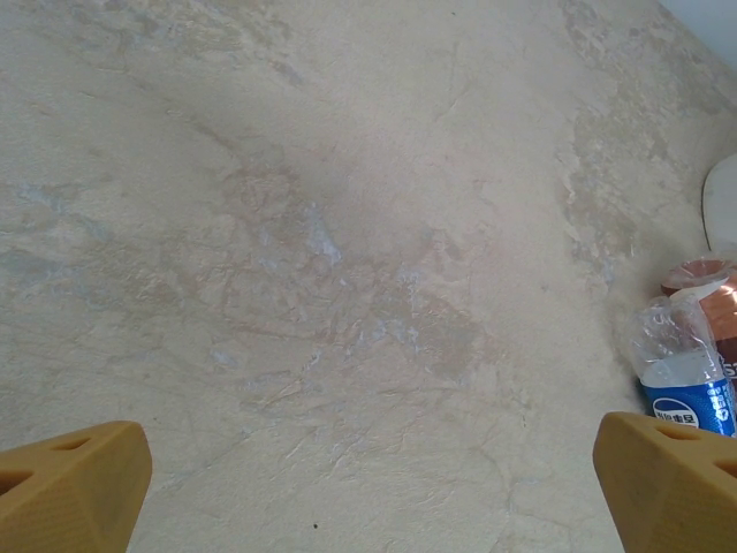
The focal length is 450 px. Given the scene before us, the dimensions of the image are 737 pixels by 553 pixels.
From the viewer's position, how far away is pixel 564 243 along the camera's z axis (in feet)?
1.05

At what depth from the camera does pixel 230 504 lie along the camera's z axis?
182 mm

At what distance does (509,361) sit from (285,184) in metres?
0.16

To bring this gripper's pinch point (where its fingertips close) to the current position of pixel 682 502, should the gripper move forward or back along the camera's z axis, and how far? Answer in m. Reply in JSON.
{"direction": "back", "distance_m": 0.027}

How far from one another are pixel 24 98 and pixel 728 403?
0.41 meters

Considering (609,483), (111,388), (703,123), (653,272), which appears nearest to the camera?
(609,483)

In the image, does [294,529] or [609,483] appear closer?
[609,483]

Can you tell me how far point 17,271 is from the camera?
17.2cm

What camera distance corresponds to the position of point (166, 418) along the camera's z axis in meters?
0.18

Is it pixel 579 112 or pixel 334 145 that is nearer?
pixel 334 145

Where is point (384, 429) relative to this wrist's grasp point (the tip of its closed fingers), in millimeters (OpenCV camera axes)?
(9, 42, 126)

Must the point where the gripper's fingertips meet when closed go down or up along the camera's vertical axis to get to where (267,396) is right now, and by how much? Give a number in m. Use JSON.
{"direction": "down", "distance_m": 0.021}

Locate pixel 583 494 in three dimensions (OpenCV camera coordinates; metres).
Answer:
(0.130, 0.131, 0.262)

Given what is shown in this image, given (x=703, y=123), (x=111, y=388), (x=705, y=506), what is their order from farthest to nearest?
(x=703, y=123), (x=111, y=388), (x=705, y=506)

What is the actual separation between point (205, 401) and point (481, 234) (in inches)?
7.45

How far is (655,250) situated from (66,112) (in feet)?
1.36

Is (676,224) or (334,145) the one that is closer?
(334,145)

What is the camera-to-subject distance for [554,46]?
38.8 centimetres

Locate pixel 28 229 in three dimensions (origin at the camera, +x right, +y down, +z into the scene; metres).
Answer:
(-0.134, -0.018, 0.178)

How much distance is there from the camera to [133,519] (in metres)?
0.09

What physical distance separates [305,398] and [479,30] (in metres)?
0.31

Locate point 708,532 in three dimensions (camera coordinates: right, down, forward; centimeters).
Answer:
(4.8, 3.6, 6.2)

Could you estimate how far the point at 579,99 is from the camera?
0.38 metres

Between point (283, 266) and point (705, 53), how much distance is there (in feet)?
1.99

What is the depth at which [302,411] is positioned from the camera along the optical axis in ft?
0.67

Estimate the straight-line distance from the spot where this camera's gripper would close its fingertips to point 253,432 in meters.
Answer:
0.12

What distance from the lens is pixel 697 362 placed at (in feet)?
0.89
